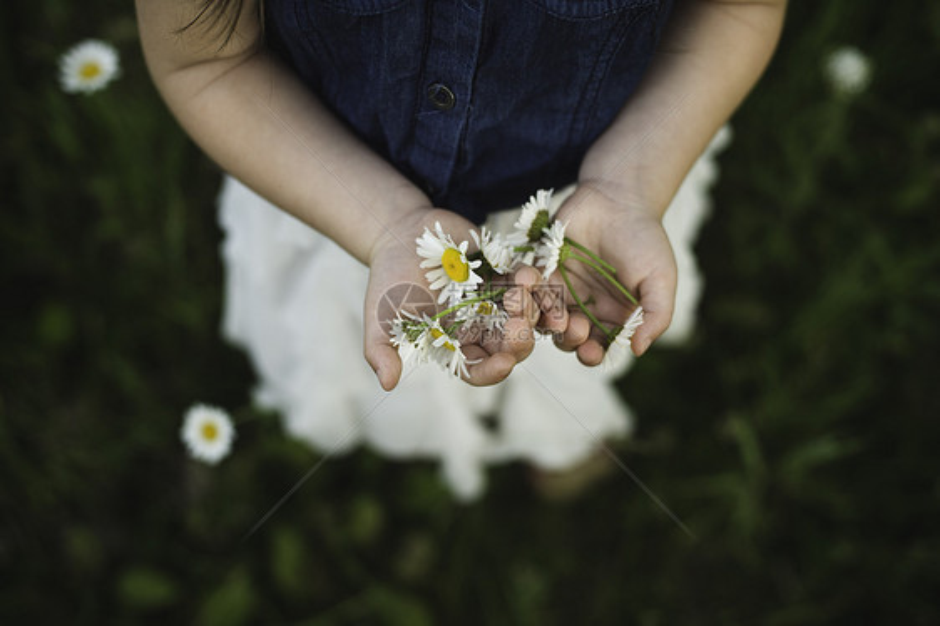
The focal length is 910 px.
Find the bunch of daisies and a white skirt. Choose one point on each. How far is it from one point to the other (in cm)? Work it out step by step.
Bunch of daisies: pixel (485, 290), depth ≈ 47.8 cm
White skirt: pixel (425, 405), depth ≈ 69.6 cm
Gap in the image plane ≈ 9.3 cm
Depth gap = 69.6 - 47.8 = 21.8 cm
Straight-line distance = sqrt(gap in the image plane^2 + depth gap^2) = sqrt(9.3^2 + 21.8^2) = 23.7 cm
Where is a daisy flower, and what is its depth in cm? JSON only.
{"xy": [447, 265], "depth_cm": 46.8}
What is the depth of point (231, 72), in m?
0.519
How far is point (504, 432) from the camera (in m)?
0.753
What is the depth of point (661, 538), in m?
0.820
